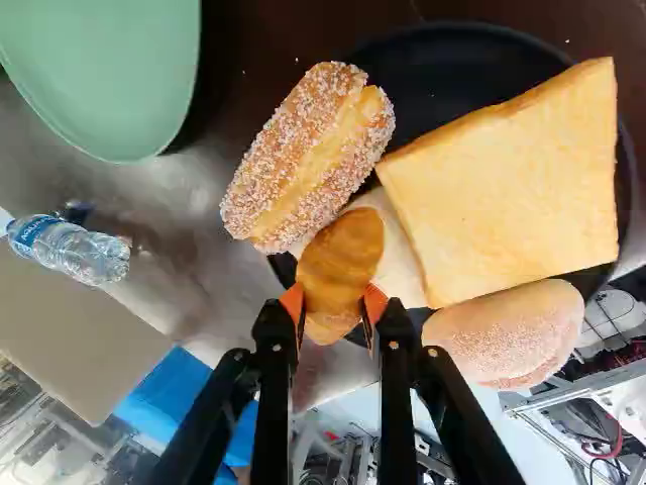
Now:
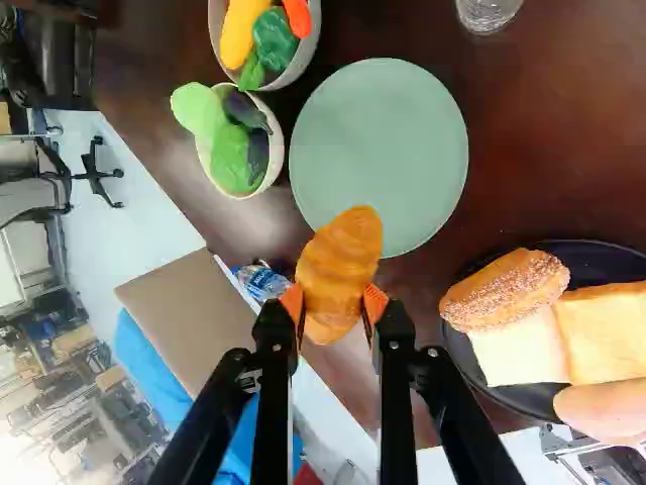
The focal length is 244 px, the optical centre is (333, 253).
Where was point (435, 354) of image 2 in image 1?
on the gripper
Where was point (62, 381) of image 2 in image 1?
[8, 397]
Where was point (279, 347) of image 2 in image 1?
on the gripper
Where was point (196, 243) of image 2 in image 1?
hidden
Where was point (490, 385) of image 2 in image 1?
hidden
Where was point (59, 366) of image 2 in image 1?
[1, 382]
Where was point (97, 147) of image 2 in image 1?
out of view
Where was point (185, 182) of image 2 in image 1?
out of view
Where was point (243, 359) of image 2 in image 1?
on the gripper
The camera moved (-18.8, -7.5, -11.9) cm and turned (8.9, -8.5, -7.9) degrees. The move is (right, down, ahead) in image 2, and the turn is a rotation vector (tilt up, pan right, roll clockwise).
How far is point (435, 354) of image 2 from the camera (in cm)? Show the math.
Same point in image 1: it moves with the camera, so can't triangulate
Depth by eye ~ 12.3 cm
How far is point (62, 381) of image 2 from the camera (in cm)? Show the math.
Same point in image 1: (8, 397)
Lens distortion: too large to triangulate
Depth by eye ~ 399.8 cm
